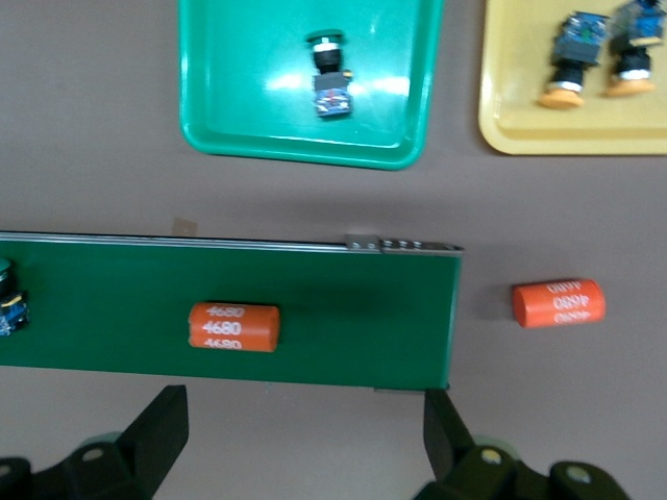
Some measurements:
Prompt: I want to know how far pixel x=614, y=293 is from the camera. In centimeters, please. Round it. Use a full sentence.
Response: The distance from the camera to pixel x=614, y=293 is 46cm.

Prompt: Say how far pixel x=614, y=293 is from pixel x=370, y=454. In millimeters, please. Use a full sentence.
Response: The estimated distance from pixel x=370, y=454 to pixel x=614, y=293 is 364mm.

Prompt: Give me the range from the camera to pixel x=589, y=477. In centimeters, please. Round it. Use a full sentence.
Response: Pixel x=589, y=477 has a depth from the camera of 9cm.

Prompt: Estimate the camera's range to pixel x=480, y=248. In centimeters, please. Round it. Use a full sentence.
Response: The camera is separated from pixel x=480, y=248 by 46cm.

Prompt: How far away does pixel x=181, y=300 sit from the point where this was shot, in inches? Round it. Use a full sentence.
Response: The range from the camera to pixel x=181, y=300 is 17in.

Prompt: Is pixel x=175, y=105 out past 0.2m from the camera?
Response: yes

